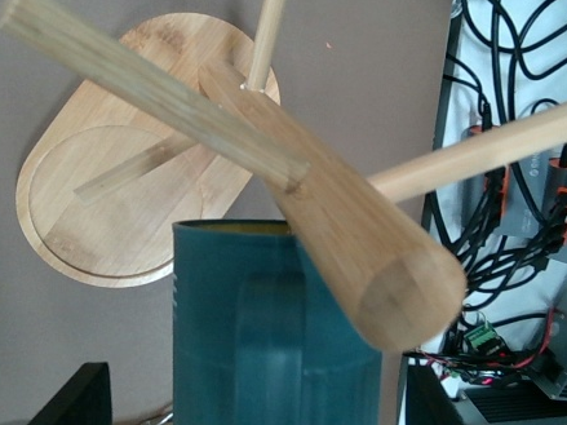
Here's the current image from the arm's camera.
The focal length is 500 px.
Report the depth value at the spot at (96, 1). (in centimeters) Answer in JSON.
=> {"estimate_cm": 31.6}
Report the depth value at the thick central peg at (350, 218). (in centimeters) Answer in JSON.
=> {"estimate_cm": 11.0}
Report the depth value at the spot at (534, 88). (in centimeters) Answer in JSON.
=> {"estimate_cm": 43.6}
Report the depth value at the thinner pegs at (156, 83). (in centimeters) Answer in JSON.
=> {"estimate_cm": 10.3}
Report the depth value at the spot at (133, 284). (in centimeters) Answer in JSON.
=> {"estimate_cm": 39.3}
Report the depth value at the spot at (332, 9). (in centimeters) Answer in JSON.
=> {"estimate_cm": 35.7}
